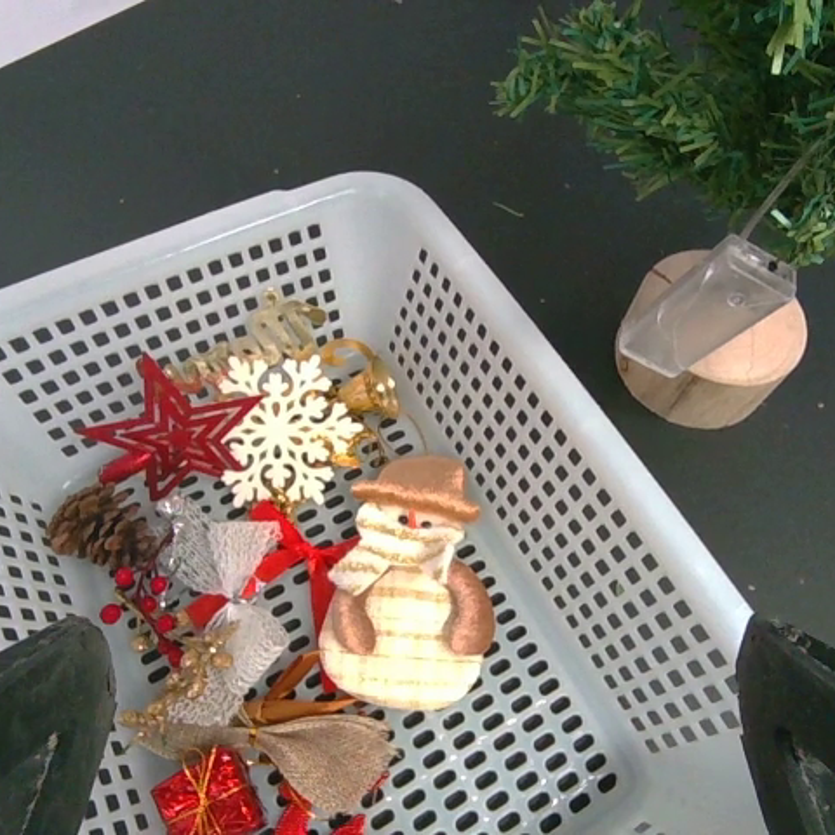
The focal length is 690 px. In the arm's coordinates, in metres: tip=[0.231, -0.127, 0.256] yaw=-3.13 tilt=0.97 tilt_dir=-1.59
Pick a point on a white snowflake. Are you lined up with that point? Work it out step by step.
White snowflake: at (286, 442)
Going straight down, the gripper lands at: (405, 769)
Error right in the picture: about -0.066 m
Error up in the picture: about 0.152 m
Picture right, in the arm's axes = (cos(yaw), sin(yaw)) = (cos(-3.13), sin(-3.13)) = (-1.000, -0.012)
Picture up, in the arm's axes = (-sin(yaw), cos(yaw)) = (0.012, -1.000)
Move = error right * picture right + error up * picture up = -0.066 * (-1.000, -0.012) + 0.152 * (0.012, -1.000) = (0.068, -0.151) m
Goal = tip + move = (0.231, -0.127) + (0.068, -0.151) = (0.299, -0.278) m
Distance to move = sqrt(0.068^2 + (-0.151)^2) = 0.166 m
Lined up (within 0.02 m)? 0.166 >= 0.02, so no
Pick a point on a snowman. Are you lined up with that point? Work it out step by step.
Snowman: at (409, 630)
Going straight down, the gripper lands at: (405, 769)
Error right in the picture: about 0.001 m
Error up in the picture: about 0.057 m
Picture right, in the arm's axes = (cos(yaw), sin(yaw)) = (cos(-3.13), sin(-3.13)) = (-1.000, -0.012)
Picture up, in the arm's axes = (-sin(yaw), cos(yaw)) = (0.012, -1.000)
Move = error right * picture right + error up * picture up = 0.001 * (-1.000, -0.012) + 0.057 * (0.012, -1.000) = (0.000, -0.057) m
Goal = tip + move = (0.231, -0.127) + (0.000, -0.057) = (0.231, -0.184) m
Distance to move = sqrt(0.000^2 + (-0.057)^2) = 0.057 m
Lined up (within 0.02 m)? 0.057 >= 0.02, so no
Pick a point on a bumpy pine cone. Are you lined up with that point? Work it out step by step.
Bumpy pine cone: at (96, 529)
Going straight down, the gripper lands at: (405, 769)
Error right in the picture: about -0.149 m
Error up in the picture: about 0.098 m
Picture right, in the arm's axes = (cos(yaw), sin(yaw)) = (cos(-3.13), sin(-3.13)) = (-1.000, -0.012)
Picture up, in the arm's axes = (-sin(yaw), cos(yaw)) = (0.012, -1.000)
Move = error right * picture right + error up * picture up = -0.149 * (-1.000, -0.012) + 0.098 * (0.012, -1.000) = (0.150, -0.096) m
Goal = tip + move = (0.231, -0.127) + (0.150, -0.096) = (0.381, -0.223) m
Distance to move = sqrt(0.150^2 + (-0.096)^2) = 0.178 m
Lined up (within 0.02 m)? 0.178 >= 0.02, so no
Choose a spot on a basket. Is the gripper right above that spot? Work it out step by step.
Basket: at (599, 726)
Going straight down, the gripper lands at: (405, 769)
Error right in the picture: about 0.090 m
Error up in the picture: about 0.019 m
Picture right, in the arm's axes = (cos(yaw), sin(yaw)) = (cos(-3.13), sin(-3.13)) = (-1.000, -0.012)
Picture up, in the arm's axes = (-sin(yaw), cos(yaw)) = (0.012, -1.000)
Move = error right * picture right + error up * picture up = 0.090 * (-1.000, -0.012) + 0.019 * (0.012, -1.000) = (-0.090, -0.020) m
Goal = tip + move = (0.231, -0.127) + (-0.090, -0.020) = (0.141, -0.147) m
Distance to move = sqrt((-0.090)^2 + (-0.020)^2) = 0.092 m
Lined up (within 0.02 m)? 0.092 >= 0.02, so no
